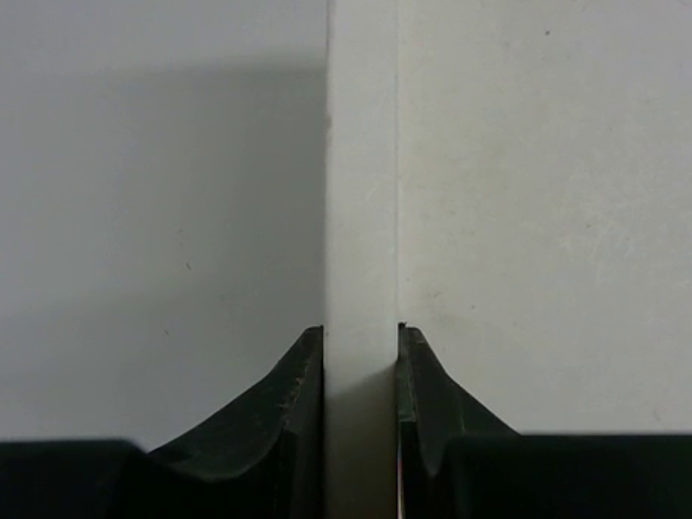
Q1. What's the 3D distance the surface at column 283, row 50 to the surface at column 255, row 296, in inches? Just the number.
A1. 6.6

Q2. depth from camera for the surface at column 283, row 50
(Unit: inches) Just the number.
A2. 16.0

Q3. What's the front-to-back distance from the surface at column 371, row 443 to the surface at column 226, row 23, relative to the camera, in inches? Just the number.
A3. 12.0

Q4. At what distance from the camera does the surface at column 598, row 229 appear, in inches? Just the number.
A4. 6.0

